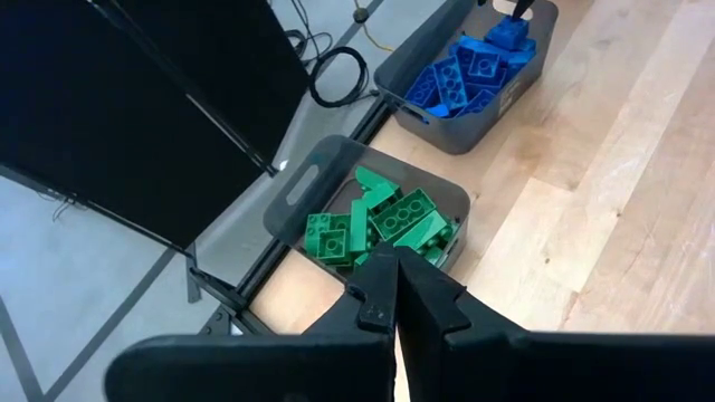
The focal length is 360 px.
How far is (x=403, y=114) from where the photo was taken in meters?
0.458

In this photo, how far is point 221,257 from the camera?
5.182 ft

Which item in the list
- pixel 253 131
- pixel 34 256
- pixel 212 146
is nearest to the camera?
pixel 212 146

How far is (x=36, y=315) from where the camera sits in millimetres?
1828

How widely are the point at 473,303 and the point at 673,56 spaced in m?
0.529

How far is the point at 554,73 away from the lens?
18.24 inches

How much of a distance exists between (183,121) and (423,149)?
3.683 feet

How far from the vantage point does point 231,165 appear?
5.095 ft

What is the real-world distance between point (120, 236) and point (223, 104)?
104.3 centimetres

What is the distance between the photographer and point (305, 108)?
1813 millimetres

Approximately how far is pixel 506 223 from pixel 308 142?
1.403 meters

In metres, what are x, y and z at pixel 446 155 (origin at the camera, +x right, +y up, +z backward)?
(0.109, 0.062, -0.459)

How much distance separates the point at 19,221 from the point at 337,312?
3070mm

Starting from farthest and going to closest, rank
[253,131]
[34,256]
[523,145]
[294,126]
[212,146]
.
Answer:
1. [34,256]
2. [294,126]
3. [253,131]
4. [212,146]
5. [523,145]

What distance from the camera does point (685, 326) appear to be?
0.306 meters

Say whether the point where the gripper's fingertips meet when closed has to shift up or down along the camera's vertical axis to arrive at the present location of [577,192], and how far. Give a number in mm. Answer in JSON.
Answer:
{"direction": "up", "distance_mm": 32}

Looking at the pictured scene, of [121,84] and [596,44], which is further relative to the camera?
[121,84]

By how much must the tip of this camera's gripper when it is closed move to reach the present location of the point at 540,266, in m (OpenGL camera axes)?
(0.172, -0.043, -0.256)

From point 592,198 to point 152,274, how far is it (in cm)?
181.8

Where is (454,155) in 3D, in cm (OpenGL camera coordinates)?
(11.8, 6.1, -45.5)

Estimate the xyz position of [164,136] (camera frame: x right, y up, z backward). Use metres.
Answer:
(-0.702, 0.244, -1.291)

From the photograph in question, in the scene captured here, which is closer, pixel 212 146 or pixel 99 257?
pixel 212 146

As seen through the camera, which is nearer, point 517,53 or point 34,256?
point 517,53

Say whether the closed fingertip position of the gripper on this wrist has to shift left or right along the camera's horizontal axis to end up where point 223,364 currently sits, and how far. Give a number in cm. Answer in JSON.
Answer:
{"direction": "left", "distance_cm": 2.3}

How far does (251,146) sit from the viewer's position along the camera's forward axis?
157.6 cm

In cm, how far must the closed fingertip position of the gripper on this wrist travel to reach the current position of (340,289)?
32.3

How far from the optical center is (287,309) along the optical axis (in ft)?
1.419
